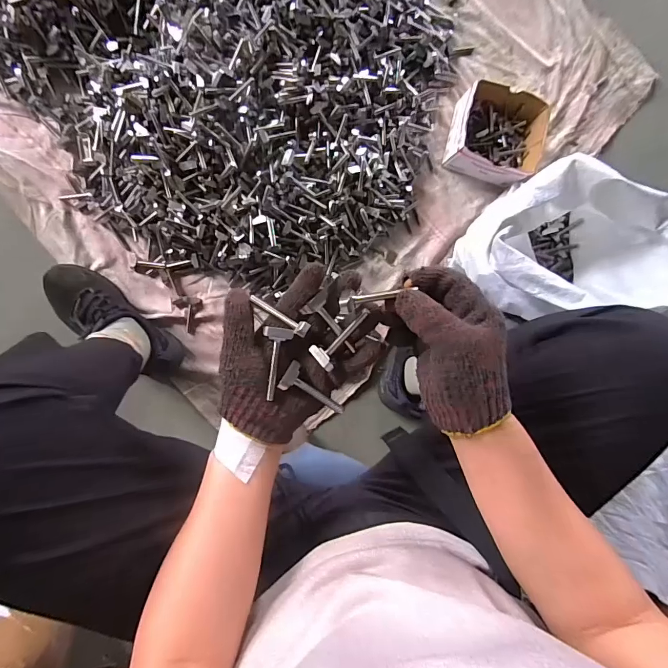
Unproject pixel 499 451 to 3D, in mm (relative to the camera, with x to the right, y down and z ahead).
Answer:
(119, 84, 294)

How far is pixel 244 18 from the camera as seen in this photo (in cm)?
59.7

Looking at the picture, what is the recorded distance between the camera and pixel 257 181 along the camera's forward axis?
63.2 centimetres

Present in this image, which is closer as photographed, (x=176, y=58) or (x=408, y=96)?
(x=176, y=58)

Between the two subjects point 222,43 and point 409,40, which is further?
point 409,40

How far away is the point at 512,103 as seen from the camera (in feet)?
2.330

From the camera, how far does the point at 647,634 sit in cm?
27.0

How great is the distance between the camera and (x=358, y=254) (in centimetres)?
70.7

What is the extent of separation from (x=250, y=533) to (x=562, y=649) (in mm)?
215

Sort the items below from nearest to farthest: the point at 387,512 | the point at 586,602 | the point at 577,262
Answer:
the point at 586,602, the point at 387,512, the point at 577,262

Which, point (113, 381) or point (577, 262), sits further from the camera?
point (577, 262)

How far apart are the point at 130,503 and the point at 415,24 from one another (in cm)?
85.7

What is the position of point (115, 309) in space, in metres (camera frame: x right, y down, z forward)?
(-0.327, -0.037, 0.570)

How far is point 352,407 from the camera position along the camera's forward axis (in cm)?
73.3

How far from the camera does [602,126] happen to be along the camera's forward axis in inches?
31.61

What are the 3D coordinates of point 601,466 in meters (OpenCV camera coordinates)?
(0.264, 0.131, 0.408)

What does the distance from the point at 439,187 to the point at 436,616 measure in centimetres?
68.2

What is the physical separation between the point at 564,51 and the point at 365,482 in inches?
36.00

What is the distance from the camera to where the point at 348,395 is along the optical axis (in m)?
0.712

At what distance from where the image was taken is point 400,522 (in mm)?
378

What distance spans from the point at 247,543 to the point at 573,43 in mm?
1044

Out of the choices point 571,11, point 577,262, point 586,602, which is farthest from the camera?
point 571,11

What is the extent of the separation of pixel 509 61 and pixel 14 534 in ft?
3.337
